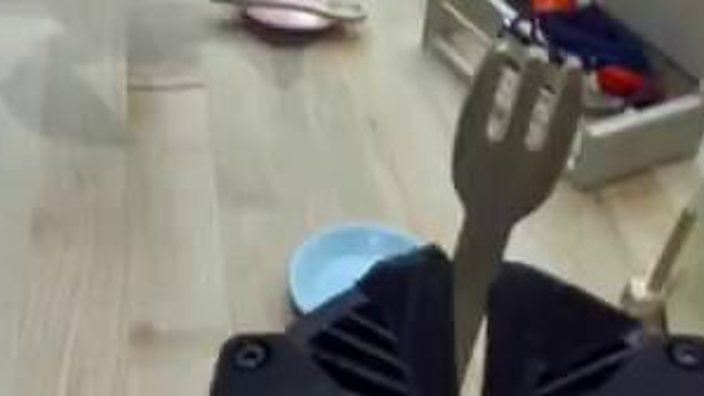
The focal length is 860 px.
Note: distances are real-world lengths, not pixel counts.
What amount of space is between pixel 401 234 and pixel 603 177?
5.81 inches

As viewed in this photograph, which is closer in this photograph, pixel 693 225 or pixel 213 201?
pixel 693 225

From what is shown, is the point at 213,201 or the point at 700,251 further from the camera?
the point at 213,201

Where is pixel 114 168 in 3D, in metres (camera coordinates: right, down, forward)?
(-0.130, -0.016, 0.501)

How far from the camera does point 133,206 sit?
0.479 m

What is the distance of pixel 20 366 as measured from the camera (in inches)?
15.50

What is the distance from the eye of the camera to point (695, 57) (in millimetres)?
541

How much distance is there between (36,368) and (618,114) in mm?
348

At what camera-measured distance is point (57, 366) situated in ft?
1.296

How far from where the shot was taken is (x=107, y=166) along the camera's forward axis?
50.2 centimetres

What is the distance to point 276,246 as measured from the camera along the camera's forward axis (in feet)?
1.517

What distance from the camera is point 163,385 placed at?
390 mm

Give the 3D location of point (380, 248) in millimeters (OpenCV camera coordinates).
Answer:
(15, 27, 457)

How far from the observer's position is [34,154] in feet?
1.656

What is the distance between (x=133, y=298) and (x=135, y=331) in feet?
0.069

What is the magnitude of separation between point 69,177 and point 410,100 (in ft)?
0.711

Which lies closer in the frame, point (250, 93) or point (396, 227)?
point (396, 227)
